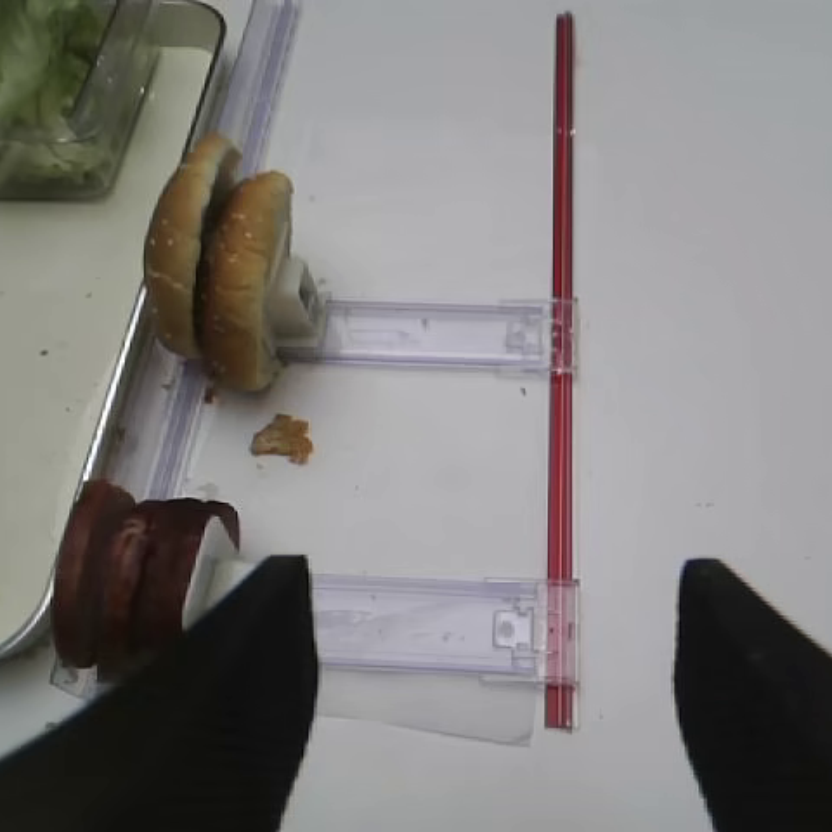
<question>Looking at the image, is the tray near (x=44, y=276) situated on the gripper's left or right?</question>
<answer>Left</answer>
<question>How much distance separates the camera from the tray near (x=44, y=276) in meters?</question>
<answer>Roughly 0.40 m</answer>
